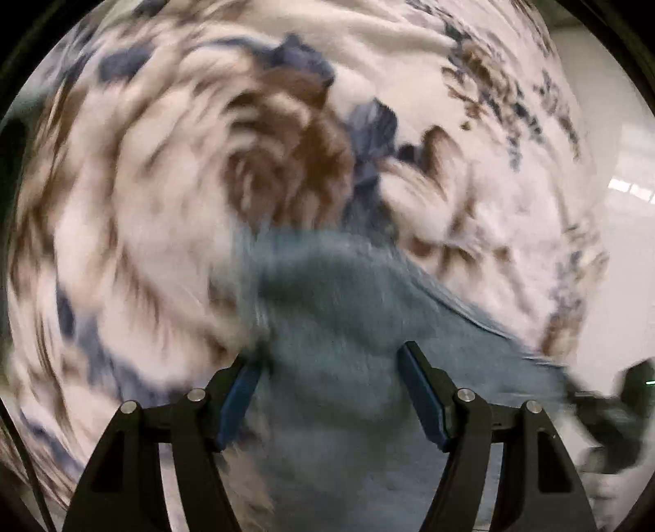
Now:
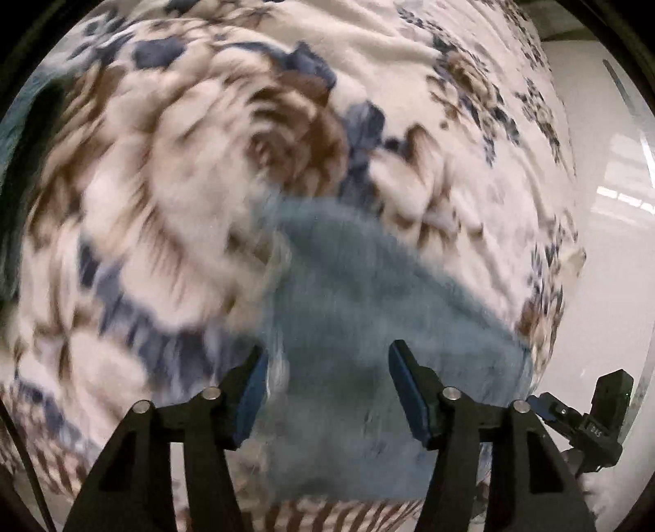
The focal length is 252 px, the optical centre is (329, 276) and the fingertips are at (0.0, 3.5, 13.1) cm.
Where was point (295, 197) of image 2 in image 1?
[289, 227]
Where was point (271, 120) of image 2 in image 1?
[253, 132]
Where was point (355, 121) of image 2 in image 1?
[361, 125]
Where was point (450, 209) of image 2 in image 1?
[474, 227]
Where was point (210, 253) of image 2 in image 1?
[189, 303]
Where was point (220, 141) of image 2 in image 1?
[191, 165]
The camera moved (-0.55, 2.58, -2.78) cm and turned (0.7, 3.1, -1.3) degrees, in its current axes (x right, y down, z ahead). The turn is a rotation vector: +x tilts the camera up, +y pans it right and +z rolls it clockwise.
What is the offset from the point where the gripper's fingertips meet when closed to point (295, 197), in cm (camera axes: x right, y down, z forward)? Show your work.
Match in image 1: (289, 227)
Lens distortion: too large to triangulate
Depth by eye ≈ 14.6 cm
Right of the camera ≈ -2.0 cm
Down from the camera ≈ -4.8 cm
Offset = (right, down, depth) - fingertips = (-2.0, -4.8, 14.6) - (0.0, 3.5, 13.1) = (-2.0, -8.3, 1.5) cm
Is that point where the fingertips would close? no
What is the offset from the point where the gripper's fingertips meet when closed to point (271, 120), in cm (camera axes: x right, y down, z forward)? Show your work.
Match in image 1: (253, 132)
Lens distortion: large, but it has little effect on this depth
With the camera's turn undone = (253, 132) rotated by (-0.7, -3.1, 1.3) degrees = (242, 132)
Disparity in x = 242 - 271 = -29 px
Pixels from centre = 242 - 329 = -87 px
Depth = (focal length · move right - pixels from centre · move ahead) / disparity = (252 · (-0.55) - (-87) · (-2.78)) / (-29) = (-138.6 - 241.86) / (-29) = -380.46 / (-29) = 13.1 cm
Right of the camera ≈ -3.6 cm
Down from the camera ≈ -9.6 cm
Offset = (right, down, depth) - fingertips = (-3.6, -9.6, 13.1) - (0.0, 3.5, 13.1) = (-3.6, -13.1, 0.0) cm
Is that point where the fingertips would close? no
